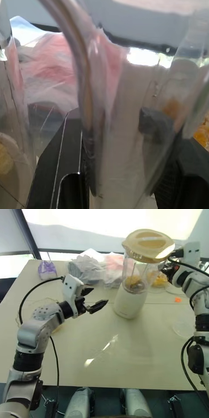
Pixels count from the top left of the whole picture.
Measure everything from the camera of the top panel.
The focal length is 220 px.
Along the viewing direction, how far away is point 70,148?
About 66 millimeters.
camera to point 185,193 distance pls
About 66 millimeters.
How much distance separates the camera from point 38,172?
About 61 millimeters.
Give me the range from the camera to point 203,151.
About 72 millimeters.
